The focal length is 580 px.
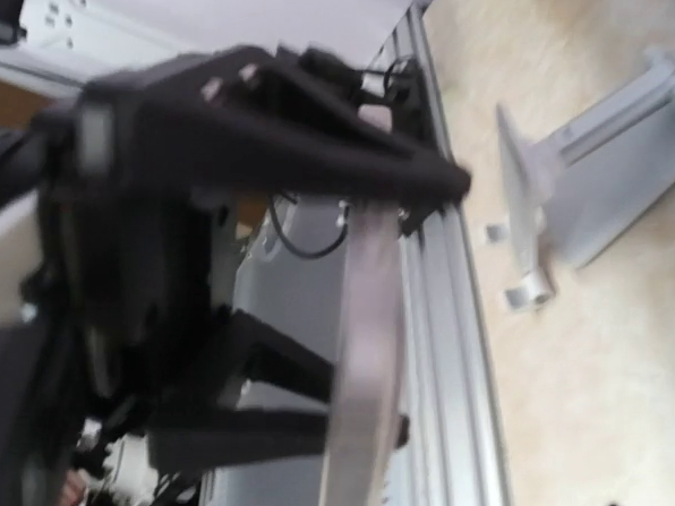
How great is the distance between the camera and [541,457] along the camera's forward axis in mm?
272

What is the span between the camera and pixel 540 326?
12.01 inches

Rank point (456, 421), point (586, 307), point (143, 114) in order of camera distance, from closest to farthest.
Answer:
1. point (143, 114)
2. point (586, 307)
3. point (456, 421)

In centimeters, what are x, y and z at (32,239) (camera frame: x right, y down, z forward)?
(-8.3, -0.4, 14.6)

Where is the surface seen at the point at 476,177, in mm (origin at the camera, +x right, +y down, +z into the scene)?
(100, -55, 411)

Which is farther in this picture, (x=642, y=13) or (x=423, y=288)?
(x=423, y=288)

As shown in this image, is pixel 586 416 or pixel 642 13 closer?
pixel 586 416

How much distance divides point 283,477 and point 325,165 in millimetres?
480

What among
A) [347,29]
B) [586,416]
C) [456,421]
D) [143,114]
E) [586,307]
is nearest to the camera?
[143,114]

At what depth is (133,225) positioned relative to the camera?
5.49 inches

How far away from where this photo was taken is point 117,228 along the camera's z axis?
137mm

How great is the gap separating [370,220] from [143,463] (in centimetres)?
98.1

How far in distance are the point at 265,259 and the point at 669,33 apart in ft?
2.13

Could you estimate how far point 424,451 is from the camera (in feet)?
1.18

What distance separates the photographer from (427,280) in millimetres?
425

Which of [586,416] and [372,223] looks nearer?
[372,223]

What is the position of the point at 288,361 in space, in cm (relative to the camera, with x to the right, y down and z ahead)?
(-1.6, 3.5, 18.6)

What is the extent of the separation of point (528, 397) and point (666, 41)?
20.6 cm

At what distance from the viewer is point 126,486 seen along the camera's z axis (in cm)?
94.0

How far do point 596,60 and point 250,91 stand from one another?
0.26 meters

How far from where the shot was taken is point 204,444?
16.5cm

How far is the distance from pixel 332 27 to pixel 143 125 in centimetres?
60.2

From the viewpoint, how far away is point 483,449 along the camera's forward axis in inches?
12.30
